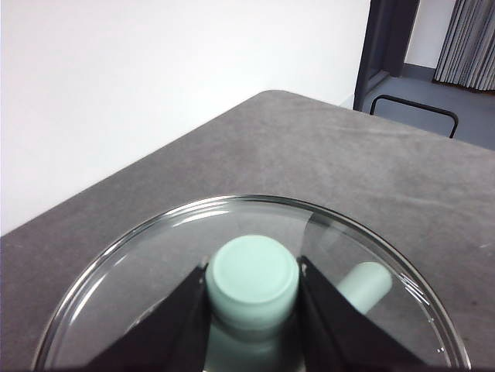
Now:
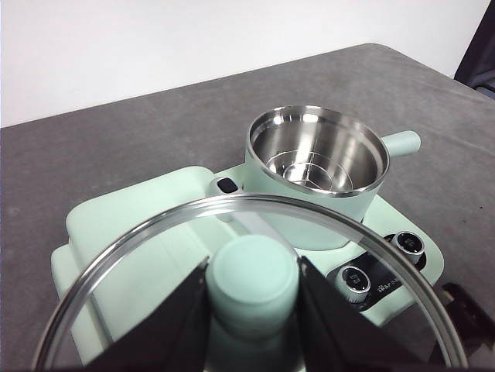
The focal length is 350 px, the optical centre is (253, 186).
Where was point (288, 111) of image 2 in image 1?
hidden
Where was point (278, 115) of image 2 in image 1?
hidden
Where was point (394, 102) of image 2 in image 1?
[316, 165]
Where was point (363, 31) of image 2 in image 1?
[253, 81]
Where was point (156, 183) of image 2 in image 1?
out of view
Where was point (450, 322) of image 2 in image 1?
moved
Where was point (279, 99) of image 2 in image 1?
[172, 203]
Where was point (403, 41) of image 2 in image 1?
[298, 78]
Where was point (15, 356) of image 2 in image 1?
out of view
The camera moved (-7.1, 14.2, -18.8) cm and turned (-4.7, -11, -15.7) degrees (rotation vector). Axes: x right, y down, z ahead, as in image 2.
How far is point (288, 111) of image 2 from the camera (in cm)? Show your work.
Match in image 1: hidden, so can't triangulate
Estimated depth ≈ 42.7 cm
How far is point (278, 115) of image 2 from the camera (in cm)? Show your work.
Match in image 1: hidden, so can't triangulate
Estimated depth ≈ 42.0 cm
